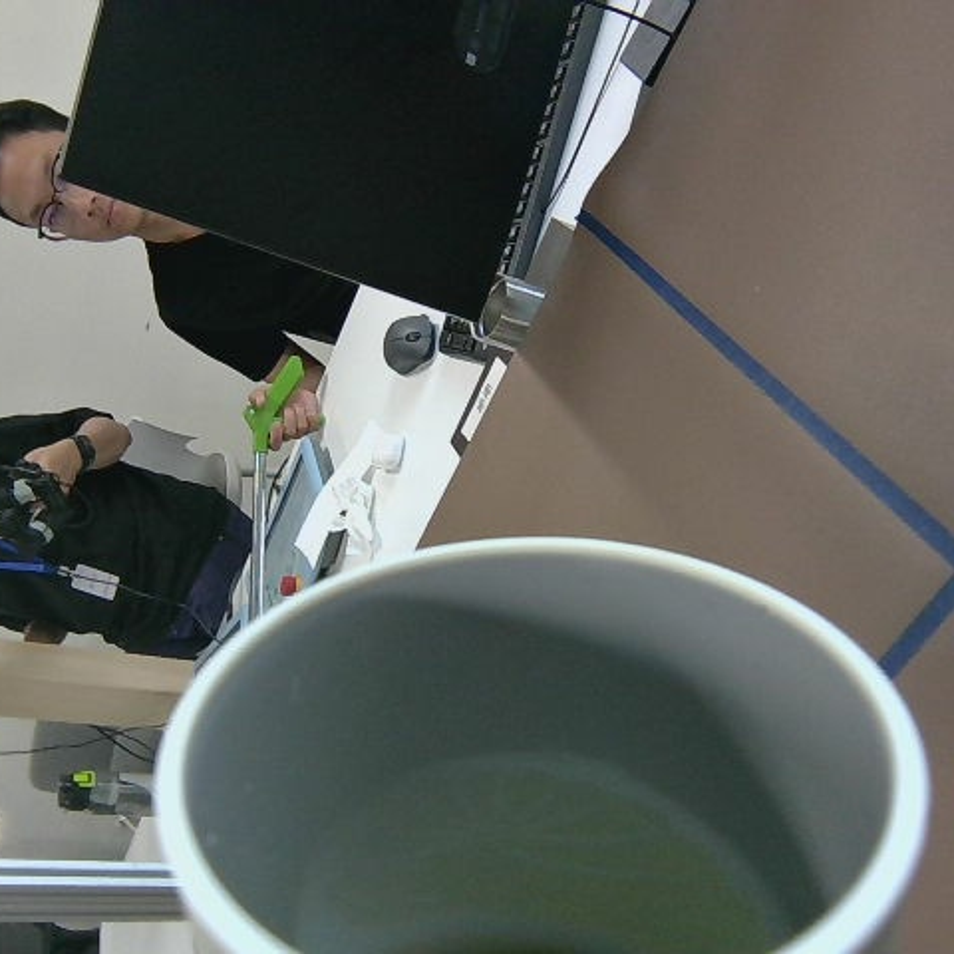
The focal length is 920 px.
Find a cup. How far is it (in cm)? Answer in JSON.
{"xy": [541, 744], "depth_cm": 15.1}
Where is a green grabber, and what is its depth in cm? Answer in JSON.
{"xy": [259, 418], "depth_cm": 139.8}
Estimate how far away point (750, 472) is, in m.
0.48
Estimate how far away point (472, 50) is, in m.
0.67
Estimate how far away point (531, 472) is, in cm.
67.1
